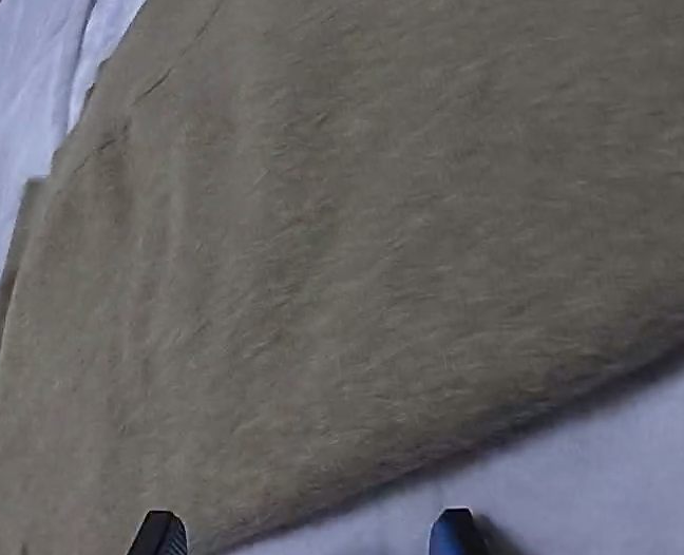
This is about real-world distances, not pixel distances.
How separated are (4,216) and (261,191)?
0.391 metres

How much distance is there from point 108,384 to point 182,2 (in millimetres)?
176

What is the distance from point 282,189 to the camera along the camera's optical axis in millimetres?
180

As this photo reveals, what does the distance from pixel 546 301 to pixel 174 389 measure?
0.125m

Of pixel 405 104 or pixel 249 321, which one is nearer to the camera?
pixel 405 104

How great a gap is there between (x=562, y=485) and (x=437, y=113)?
8.4 cm

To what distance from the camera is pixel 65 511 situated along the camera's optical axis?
233 mm

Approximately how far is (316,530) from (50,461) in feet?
0.551

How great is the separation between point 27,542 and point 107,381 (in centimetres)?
10.2

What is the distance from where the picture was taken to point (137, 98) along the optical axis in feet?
0.913

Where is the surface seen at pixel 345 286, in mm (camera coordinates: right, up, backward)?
(1, -2, -151)

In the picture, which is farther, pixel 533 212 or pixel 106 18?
pixel 106 18

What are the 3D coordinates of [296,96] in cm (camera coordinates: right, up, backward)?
(-1.3, 5.4, -18.7)

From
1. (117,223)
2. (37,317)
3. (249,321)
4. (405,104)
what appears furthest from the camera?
(37,317)

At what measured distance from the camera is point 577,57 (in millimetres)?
116

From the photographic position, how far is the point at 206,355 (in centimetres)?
18.6

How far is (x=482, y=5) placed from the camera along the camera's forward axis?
0.462 ft

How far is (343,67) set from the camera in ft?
0.568

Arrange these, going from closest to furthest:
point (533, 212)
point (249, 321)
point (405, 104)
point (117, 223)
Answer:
point (533, 212)
point (405, 104)
point (249, 321)
point (117, 223)

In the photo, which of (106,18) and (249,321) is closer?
(249,321)

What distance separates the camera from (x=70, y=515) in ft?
0.751

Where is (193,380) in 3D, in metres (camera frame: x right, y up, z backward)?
(-0.044, -0.030, -0.187)

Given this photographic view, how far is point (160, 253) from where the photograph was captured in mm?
227
